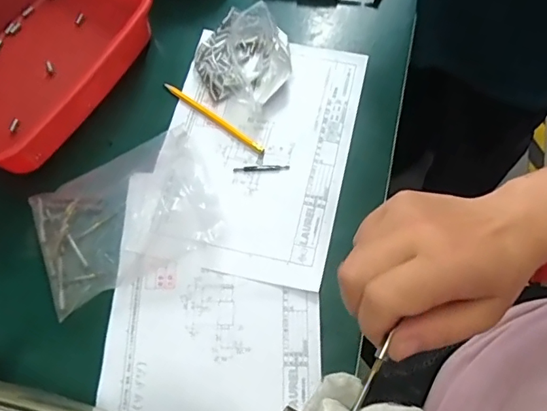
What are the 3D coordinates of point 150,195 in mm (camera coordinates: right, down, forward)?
(-133, -11, 543)

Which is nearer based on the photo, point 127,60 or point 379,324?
point 379,324

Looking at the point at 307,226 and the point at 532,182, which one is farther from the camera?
the point at 307,226

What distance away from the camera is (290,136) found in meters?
0.568

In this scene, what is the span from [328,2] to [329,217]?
11.23 inches

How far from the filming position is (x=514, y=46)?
56.4 centimetres

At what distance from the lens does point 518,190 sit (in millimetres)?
281

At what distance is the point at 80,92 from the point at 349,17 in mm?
332

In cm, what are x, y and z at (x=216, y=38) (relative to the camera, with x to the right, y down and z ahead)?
(-6.8, -20.0, 59.8)

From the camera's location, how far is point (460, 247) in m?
0.243

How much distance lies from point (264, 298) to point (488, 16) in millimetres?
383

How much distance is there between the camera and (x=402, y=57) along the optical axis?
607 millimetres

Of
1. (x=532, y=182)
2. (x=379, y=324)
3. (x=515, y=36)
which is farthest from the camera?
(x=515, y=36)

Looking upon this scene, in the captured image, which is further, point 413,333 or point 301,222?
point 301,222

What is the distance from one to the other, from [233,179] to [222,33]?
0.183m

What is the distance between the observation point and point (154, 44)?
0.643 m

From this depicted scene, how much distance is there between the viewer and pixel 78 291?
0.507 metres

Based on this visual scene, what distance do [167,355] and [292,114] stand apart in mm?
294

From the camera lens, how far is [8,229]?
0.554 meters

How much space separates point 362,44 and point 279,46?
0.113 metres

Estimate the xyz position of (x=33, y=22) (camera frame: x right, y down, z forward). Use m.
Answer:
(-0.297, -0.226, 0.619)

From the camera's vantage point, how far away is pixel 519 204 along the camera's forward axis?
27.5 centimetres

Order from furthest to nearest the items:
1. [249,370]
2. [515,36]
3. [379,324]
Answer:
[515,36]
[249,370]
[379,324]
